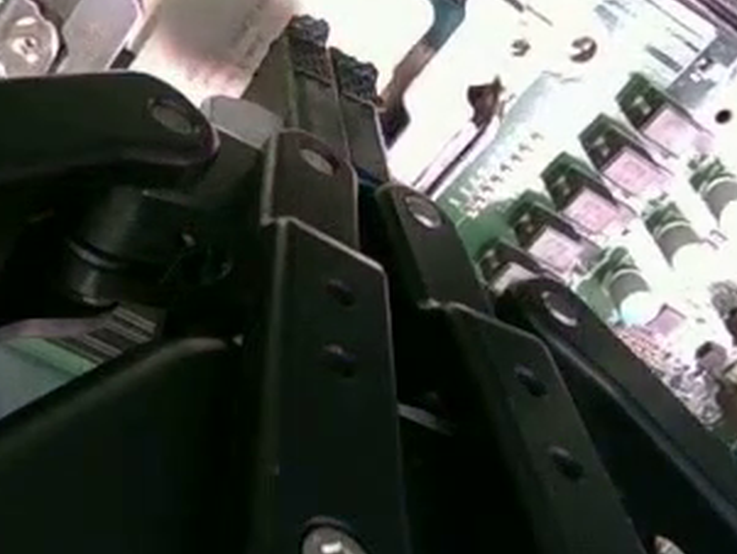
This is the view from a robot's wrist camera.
The distance from the camera to the point at (400,138) is 168 mm.
The distance from the camera to the point at (15,175) is 87 mm.
The distance from the camera to the point at (6,128) is 90 mm.
The distance from the camera to the point at (297,337) is 83 mm.
The distance from the camera to the point at (645,511) is 108 mm.
The distance from the camera to the point at (557,11) is 168 mm.
